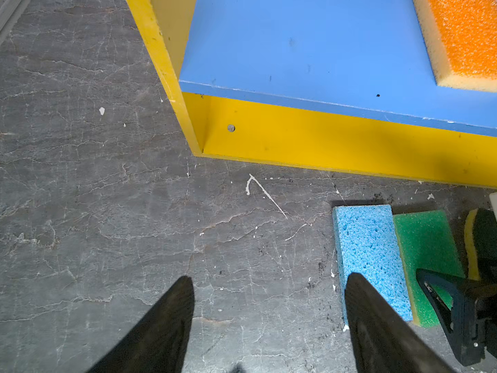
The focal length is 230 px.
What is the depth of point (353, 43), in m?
0.20
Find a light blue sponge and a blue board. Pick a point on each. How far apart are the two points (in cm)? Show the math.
Light blue sponge: pixel (365, 238), depth ~ 27.7 cm
Blue board: pixel (306, 36), depth ~ 18.9 cm
Gap in the image plane ~ 20.1 cm
Depth gap = 27.7 - 18.9 = 8.8 cm
Total distance = sqrt(gap in the image plane**2 + depth gap**2) = sqrt(20.1**2 + 8.8**2) = 21.9 cm
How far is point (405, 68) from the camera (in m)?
0.20
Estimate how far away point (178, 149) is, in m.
0.29
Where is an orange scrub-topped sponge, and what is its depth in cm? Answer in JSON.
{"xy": [475, 54], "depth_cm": 18.4}
